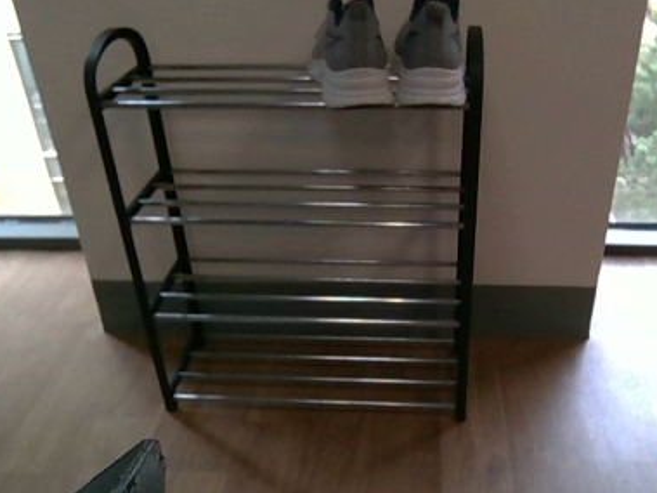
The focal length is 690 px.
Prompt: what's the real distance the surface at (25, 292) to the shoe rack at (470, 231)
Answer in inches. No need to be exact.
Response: 40 in

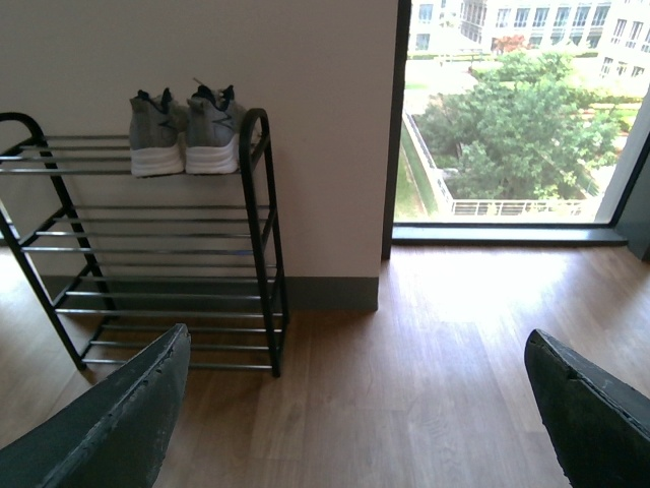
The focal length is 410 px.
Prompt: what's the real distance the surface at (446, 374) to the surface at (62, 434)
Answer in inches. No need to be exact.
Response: 39 in

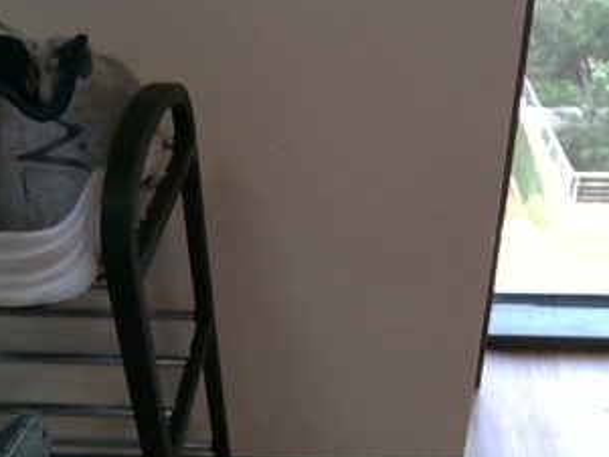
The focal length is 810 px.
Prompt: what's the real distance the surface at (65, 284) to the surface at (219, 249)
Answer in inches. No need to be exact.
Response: 10 in

